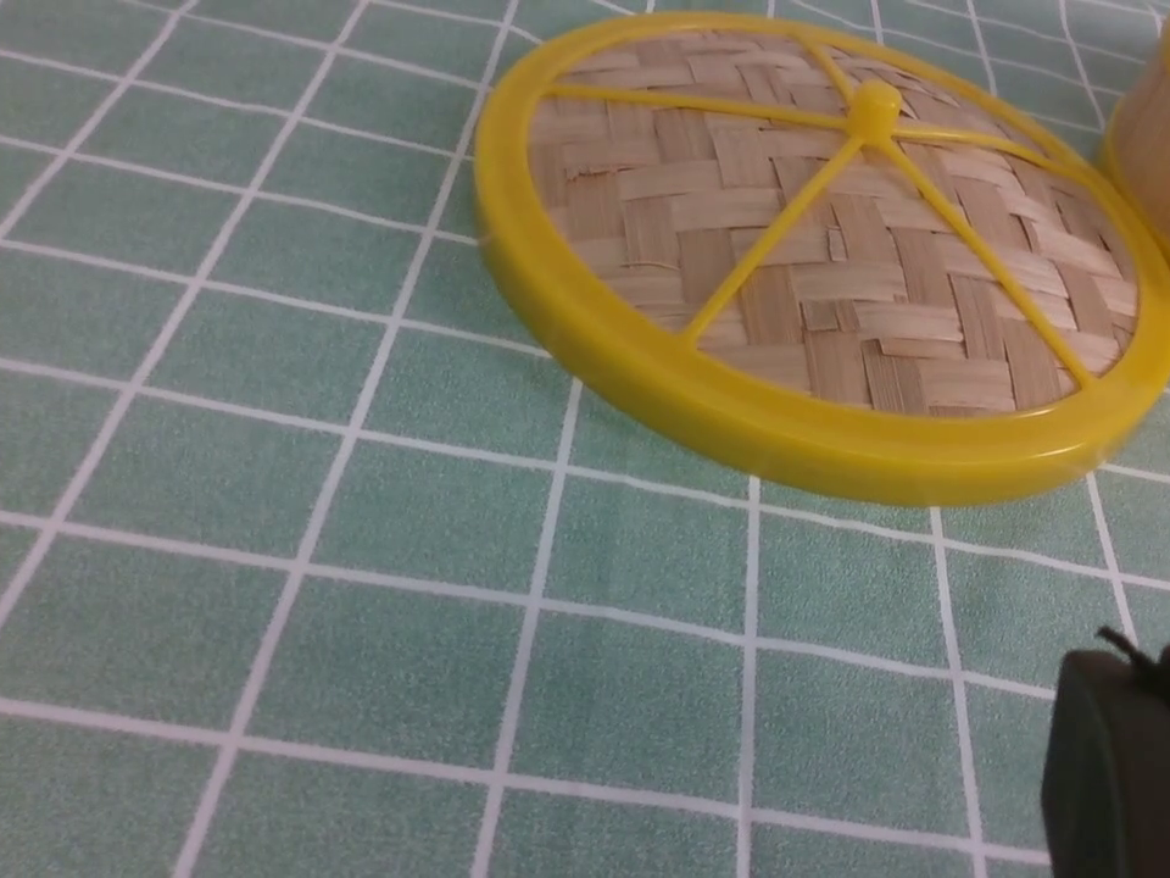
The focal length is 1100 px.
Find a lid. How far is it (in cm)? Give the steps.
Location: (817, 257)
Edges: (477, 142), (1165, 380)
Size in the image = sqrt((1165 - 477)**2 + (380 - 142)**2) = 728 px
Real size ~ 20.3 cm
Distance from the camera = focal length * real size / size in the image = 1100 * 20.3 / 728 = 30.7 cm
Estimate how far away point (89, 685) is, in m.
0.20
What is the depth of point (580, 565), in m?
0.24
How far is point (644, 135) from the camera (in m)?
0.31
